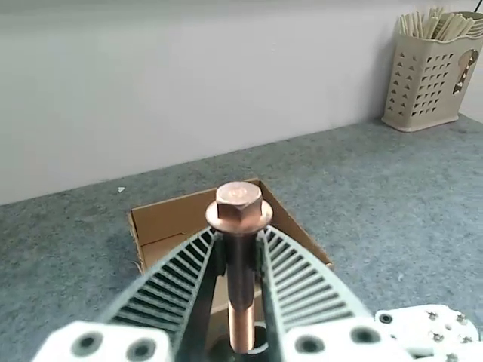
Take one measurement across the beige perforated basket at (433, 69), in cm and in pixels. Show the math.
Actual size ≈ 15.8 cm
Edges: (423, 128), (439, 42)
Size in pixels = √((439 - 423)² + (128 - 42)²) = 87 px
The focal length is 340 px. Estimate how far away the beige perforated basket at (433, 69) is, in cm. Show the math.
Depth = focal length · actual size / size in pixels = 340 · 15.8 / 87 = 61.7 cm
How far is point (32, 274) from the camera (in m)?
0.355
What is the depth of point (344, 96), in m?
0.615
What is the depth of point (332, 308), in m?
0.086
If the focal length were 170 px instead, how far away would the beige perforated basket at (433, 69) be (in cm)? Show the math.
Depth = focal length · actual size / size in pixels = 170 · 15.8 / 87 = 30.9 cm
